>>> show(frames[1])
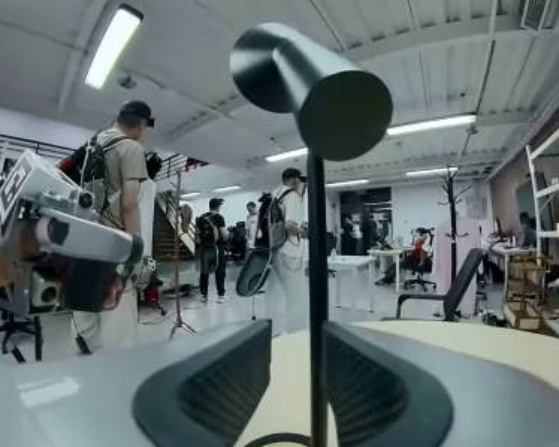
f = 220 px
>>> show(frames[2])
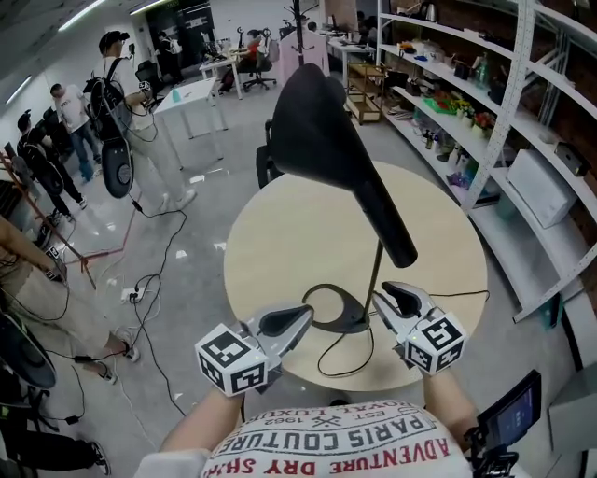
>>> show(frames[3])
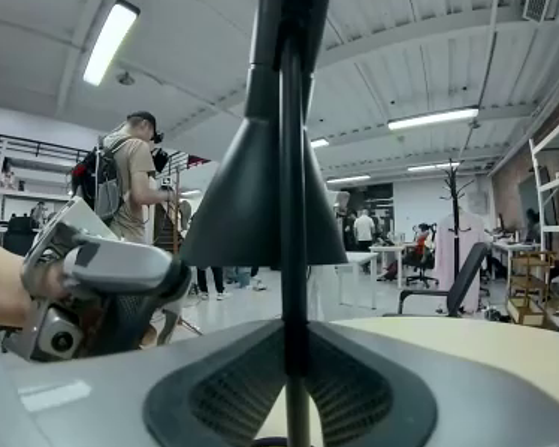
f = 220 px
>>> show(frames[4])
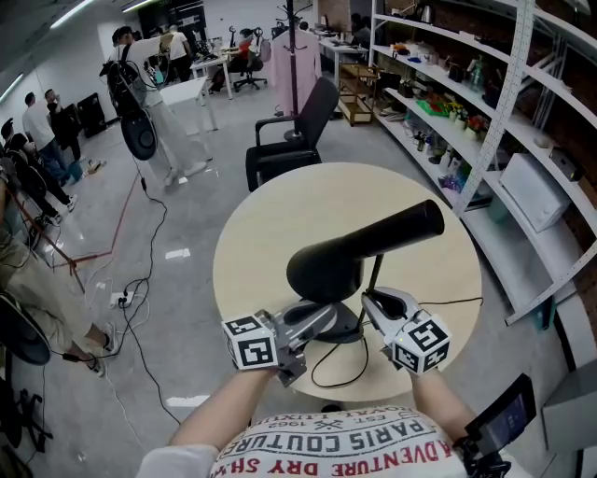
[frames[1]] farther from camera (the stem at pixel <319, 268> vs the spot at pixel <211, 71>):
the spot at pixel <211, 71>
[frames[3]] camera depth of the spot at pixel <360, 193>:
4.66 m
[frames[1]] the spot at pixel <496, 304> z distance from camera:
2.34 m
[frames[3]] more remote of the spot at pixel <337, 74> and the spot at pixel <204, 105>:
the spot at pixel <204, 105>
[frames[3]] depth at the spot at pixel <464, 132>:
3.25 m
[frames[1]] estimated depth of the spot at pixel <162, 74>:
2.23 m
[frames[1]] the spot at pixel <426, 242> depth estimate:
3.64 m
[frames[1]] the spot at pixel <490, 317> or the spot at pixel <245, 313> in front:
the spot at pixel <490, 317>
